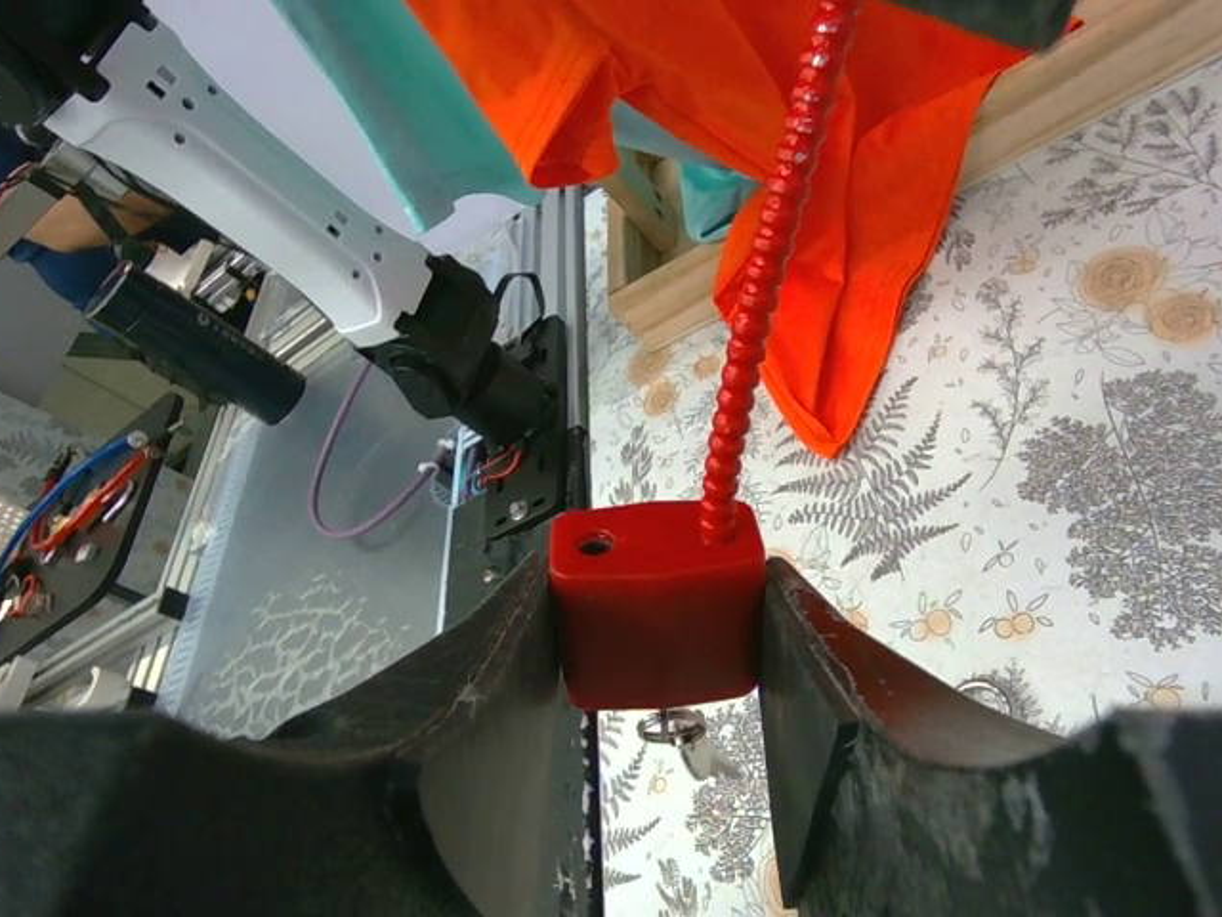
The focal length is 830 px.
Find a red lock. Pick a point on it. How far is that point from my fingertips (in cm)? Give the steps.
Where the fingertips would meet: at (662, 569), depth ≈ 14.9 cm
Red lock: at (655, 593), depth ≈ 12.5 cm
Forward = object depth − fingertip depth = 12.5 − 14.9 = -2.4 cm
Right of the fingertips ≈ -0.1 cm
Down from the fingertips ≈ 0.1 cm
Straight-line distance = √(forward² + right² + down²) = √((-2.4)² + (-0.1)² + 0.1²) = 2.4 cm
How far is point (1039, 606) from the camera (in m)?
0.356
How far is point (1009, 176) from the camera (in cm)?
48.9
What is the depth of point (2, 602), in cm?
120.0
